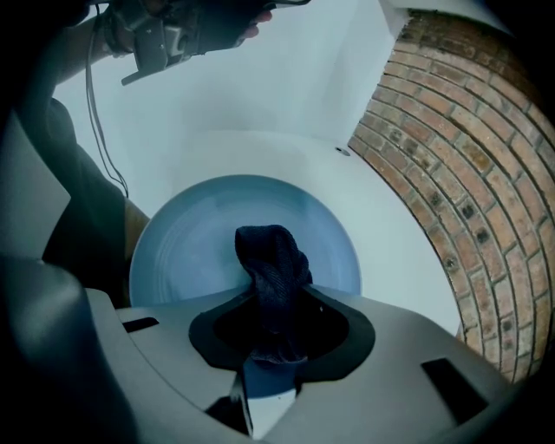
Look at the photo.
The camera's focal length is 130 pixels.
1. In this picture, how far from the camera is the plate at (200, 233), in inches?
Depth: 5.7in.
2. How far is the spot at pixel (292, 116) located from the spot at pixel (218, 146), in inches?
approx 11.0in
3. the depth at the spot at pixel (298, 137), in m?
Its depth is about 0.430m.
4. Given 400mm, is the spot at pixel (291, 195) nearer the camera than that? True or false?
true
